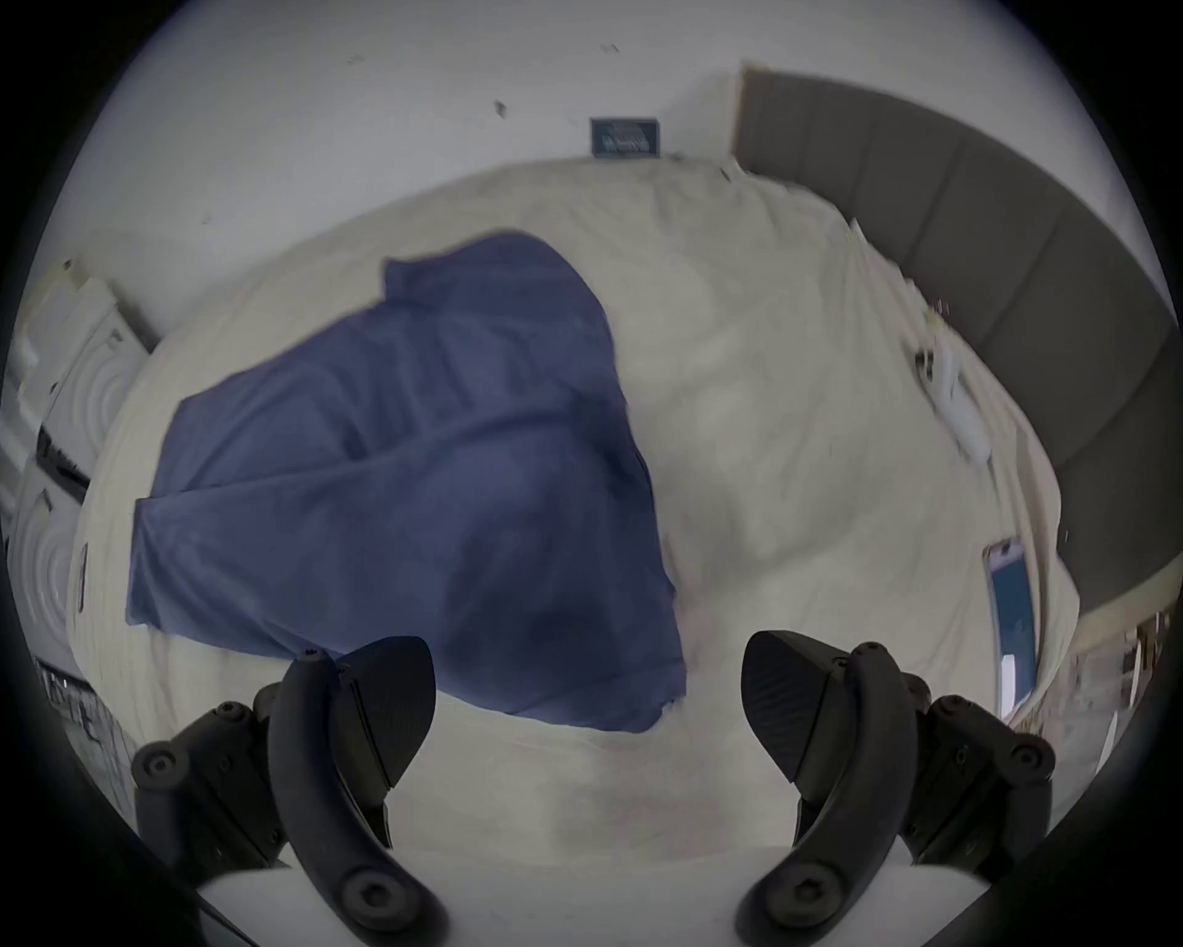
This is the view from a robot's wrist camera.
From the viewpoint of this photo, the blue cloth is 18.9 cm away.
